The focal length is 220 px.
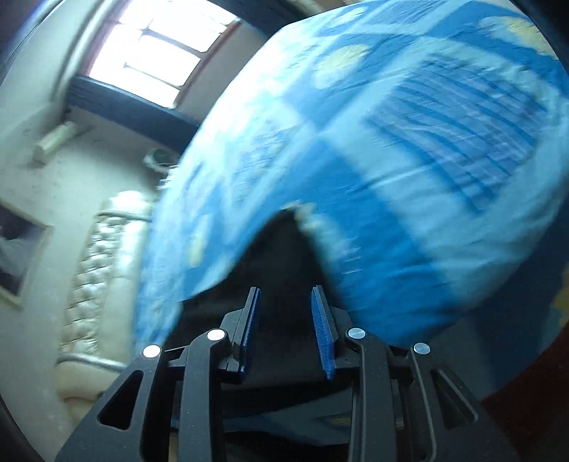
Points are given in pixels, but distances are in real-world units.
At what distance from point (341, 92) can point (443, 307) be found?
0.27 m

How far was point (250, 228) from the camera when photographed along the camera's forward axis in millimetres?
289

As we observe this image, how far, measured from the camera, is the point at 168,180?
6.286ft

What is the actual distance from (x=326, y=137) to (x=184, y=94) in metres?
3.18

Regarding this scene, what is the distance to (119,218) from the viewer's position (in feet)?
4.86

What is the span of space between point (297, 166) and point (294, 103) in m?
0.17

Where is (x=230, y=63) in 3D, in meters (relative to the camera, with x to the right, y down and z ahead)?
(-0.756, -2.319, 2.126)

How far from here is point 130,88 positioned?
199.3 cm

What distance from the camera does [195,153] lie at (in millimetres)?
994

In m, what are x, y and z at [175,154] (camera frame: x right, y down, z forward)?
(-1.617, -1.205, 2.679)

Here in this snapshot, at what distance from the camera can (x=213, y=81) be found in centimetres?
227.6

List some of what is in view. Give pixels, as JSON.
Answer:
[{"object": "white padded headboard", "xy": [100, 270]}, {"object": "window", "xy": [160, 46]}]

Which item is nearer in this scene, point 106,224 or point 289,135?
point 289,135

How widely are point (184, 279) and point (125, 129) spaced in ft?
10.55

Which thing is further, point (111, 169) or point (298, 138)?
point (111, 169)

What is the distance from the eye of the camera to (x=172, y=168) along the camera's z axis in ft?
7.46

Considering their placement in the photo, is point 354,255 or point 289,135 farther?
point 289,135

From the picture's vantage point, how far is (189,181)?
2.735ft
